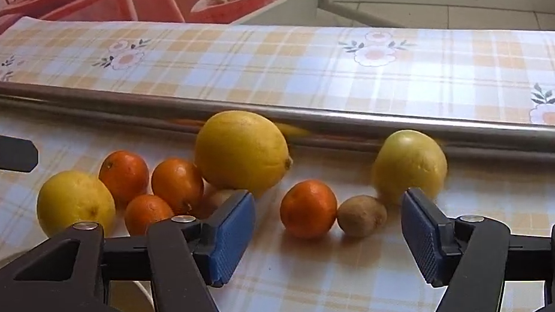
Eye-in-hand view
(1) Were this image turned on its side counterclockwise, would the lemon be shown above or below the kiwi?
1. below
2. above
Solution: 1
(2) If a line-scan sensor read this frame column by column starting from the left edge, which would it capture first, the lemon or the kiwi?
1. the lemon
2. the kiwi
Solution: 1
